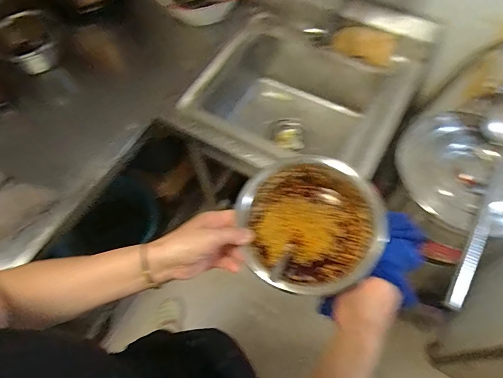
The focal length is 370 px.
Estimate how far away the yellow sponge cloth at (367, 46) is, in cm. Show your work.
Opposite edges: (334, 34), (392, 55)
Actual size ≈ 15.6 cm
Size in pixels = √((392 − 334)² + (55 − 34)²) = 62 px
Distance from the camera = focal length × actual size ÷ size in pixels = 370 × 15.6 ÷ 62 = 93.1 cm
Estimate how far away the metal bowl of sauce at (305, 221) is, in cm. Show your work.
Opposite edges: (237, 221), (388, 221)
Actual size ≈ 19.1 cm
Size in pixels = 388 − 237 = 151 px
Distance from the camera = focal length × actual size ÷ size in pixels = 370 × 19.1 ÷ 151 = 46.8 cm
